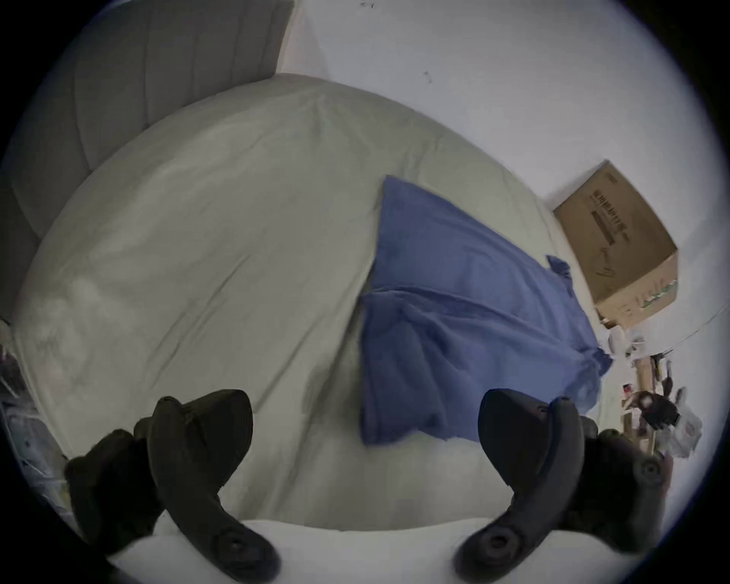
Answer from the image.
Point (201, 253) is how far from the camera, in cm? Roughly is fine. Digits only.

16

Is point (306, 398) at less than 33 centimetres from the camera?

Yes.

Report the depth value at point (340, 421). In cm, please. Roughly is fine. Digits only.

14

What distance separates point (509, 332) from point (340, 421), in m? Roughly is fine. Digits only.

0.23

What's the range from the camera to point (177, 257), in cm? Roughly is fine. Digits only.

14

